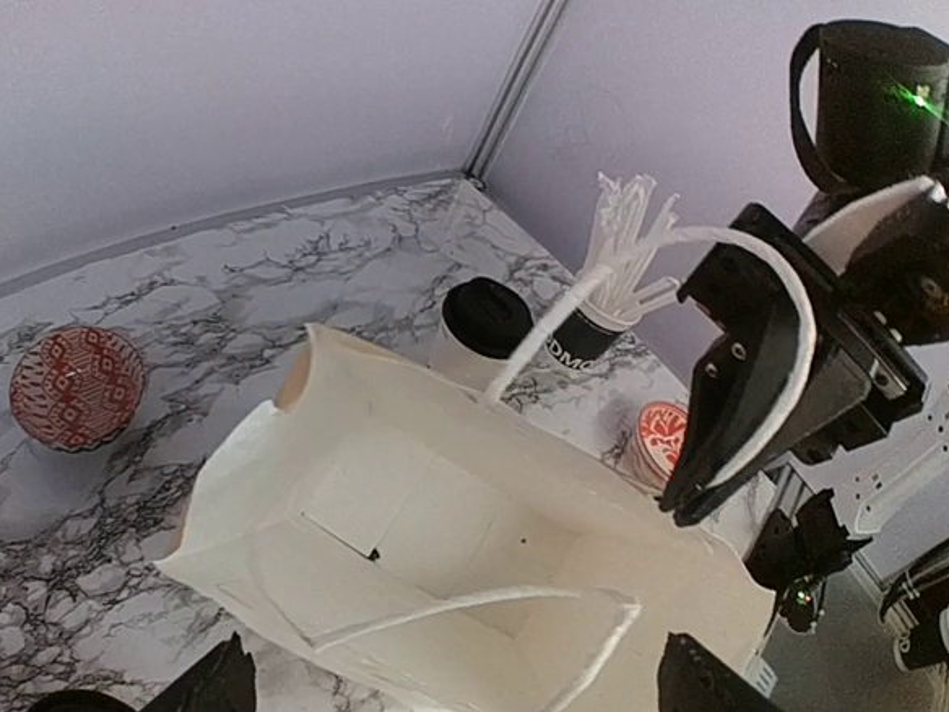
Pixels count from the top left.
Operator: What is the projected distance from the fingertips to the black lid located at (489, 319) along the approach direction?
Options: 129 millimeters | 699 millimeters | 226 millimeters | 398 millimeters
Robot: 398 millimeters
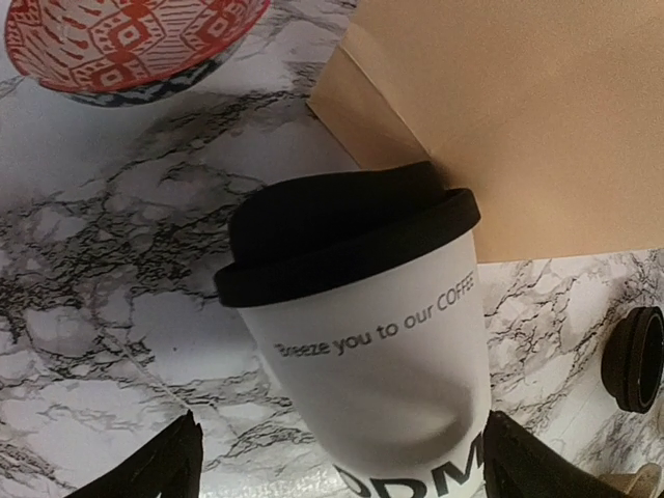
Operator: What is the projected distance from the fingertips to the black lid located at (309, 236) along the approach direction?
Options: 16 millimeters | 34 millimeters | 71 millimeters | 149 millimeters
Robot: 16 millimeters
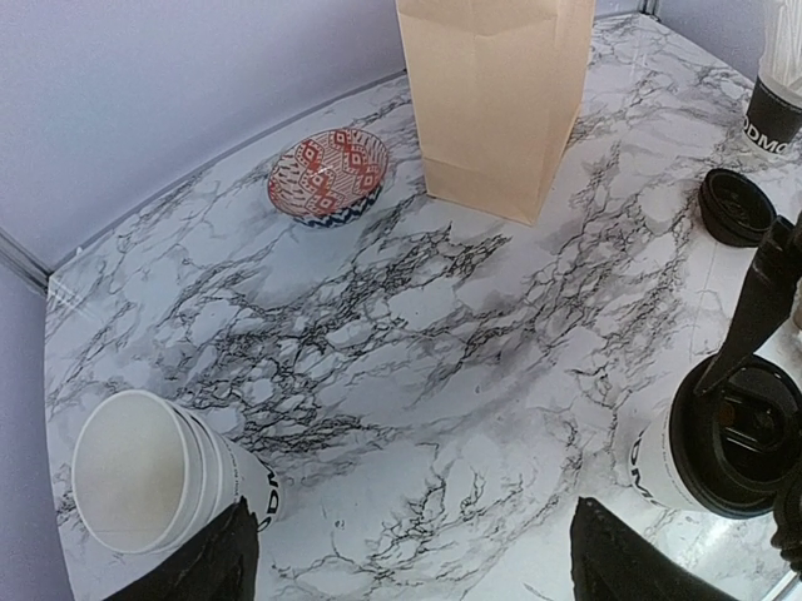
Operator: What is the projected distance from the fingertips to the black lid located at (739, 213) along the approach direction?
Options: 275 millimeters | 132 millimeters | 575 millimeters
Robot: 275 millimeters
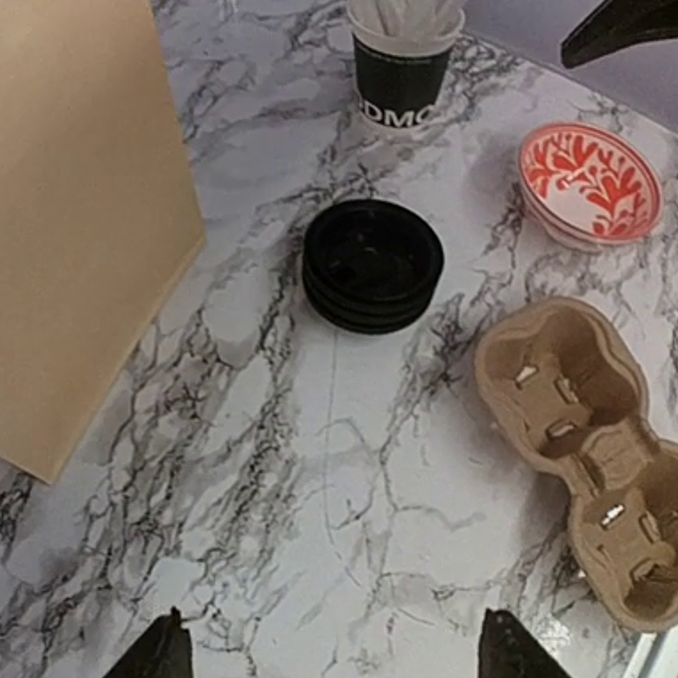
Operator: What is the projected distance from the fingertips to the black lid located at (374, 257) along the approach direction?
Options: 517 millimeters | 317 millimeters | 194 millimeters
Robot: 317 millimeters
